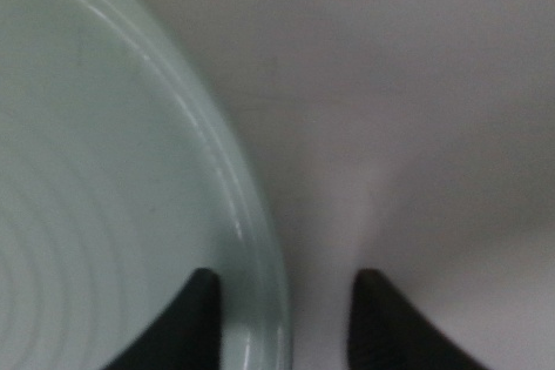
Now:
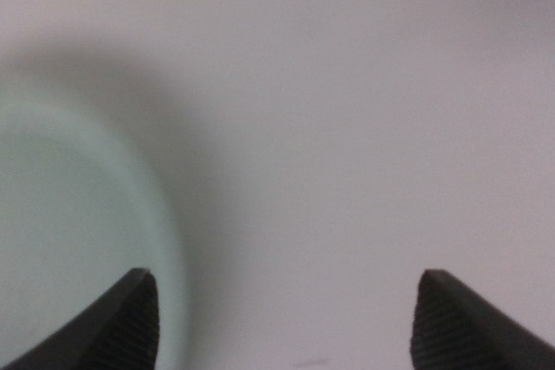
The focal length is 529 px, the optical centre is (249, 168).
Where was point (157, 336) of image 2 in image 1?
on the gripper
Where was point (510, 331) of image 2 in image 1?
on the gripper
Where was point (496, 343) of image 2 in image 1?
on the gripper
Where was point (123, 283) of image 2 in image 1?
on the gripper
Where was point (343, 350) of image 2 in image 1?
out of view
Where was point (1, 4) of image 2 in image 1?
out of view
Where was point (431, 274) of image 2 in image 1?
on the gripper
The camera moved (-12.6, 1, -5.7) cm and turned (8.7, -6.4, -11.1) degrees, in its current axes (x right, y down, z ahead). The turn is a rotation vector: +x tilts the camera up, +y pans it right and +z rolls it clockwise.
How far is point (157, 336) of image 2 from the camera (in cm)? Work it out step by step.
Same point in image 1: it moves with the camera, so can't triangulate
Depth ≈ 12.1 cm
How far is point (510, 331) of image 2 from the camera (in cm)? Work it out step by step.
Same point in image 1: it moves with the camera, so can't triangulate
Depth ≈ 8.8 cm
